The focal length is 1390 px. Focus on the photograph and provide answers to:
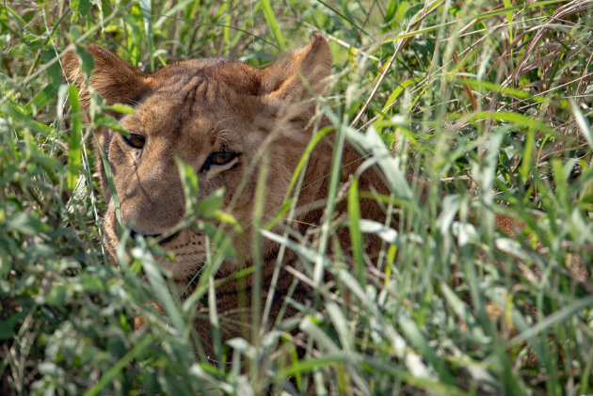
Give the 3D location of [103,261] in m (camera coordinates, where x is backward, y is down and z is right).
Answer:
(-6.91, 0.32, -0.96)

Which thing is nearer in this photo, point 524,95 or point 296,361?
point 296,361

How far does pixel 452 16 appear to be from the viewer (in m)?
9.48

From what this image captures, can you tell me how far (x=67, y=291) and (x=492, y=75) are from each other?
17.8 feet

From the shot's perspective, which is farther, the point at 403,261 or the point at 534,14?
the point at 534,14

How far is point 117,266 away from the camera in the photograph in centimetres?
687

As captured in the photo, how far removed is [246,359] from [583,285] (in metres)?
2.10

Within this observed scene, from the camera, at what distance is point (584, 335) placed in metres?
4.01

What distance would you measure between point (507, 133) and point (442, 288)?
355cm

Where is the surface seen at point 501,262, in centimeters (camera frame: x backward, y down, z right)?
(-475, 22, 70)

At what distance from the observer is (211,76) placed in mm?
7215

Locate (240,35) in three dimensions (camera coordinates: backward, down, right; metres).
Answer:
(-10.69, -1.25, -0.43)

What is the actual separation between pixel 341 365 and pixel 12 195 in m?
1.48

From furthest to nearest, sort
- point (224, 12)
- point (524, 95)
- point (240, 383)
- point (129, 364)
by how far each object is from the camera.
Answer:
point (224, 12)
point (524, 95)
point (129, 364)
point (240, 383)

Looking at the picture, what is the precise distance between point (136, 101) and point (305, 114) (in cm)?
88

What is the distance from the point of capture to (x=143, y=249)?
13.9 feet

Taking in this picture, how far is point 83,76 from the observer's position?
748cm

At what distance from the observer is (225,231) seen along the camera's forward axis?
6.74 m

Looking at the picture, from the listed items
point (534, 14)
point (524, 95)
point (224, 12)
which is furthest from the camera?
point (224, 12)

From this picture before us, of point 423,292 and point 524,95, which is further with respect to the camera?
point 524,95

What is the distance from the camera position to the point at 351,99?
434 centimetres

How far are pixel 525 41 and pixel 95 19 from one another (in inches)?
147

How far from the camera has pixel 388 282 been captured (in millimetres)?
4551
